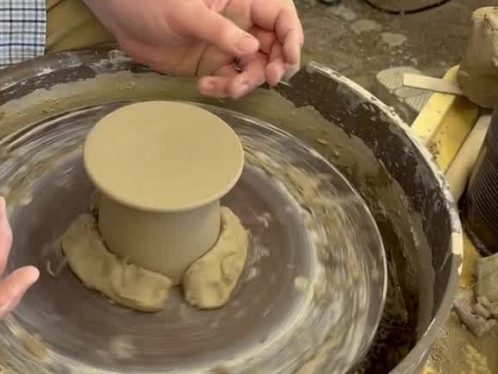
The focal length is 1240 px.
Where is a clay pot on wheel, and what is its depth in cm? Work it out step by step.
Pixel: (162, 181)
Edges: (157, 272), (164, 101)
Size in pixels = √((164 - 157)² + (272 - 101)²) = 171 px
Physical size ≈ 10.9 cm
Depth = focal length × physical size / size in pixels = 1240 × 10.9 / 171 = 79.0 cm
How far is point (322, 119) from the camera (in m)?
0.934
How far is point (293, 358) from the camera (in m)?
0.793
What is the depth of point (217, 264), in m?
0.812
